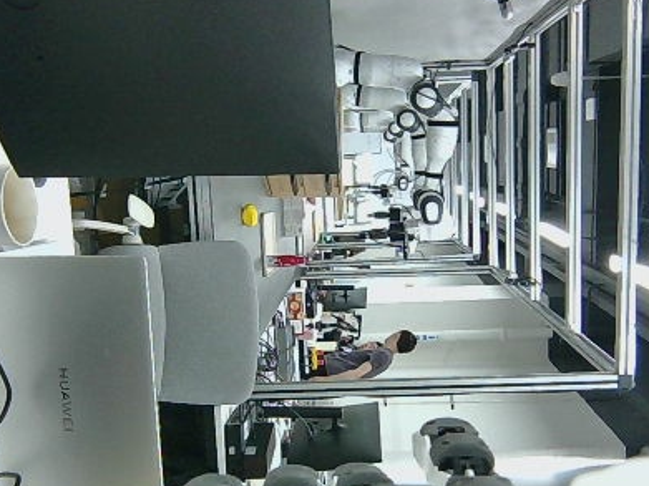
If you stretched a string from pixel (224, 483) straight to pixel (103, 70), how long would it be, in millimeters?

606

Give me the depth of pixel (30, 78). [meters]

0.702

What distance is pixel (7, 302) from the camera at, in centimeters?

80.6

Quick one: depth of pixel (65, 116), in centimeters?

72.6

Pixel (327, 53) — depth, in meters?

0.672

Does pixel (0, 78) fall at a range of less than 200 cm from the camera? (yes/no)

Yes

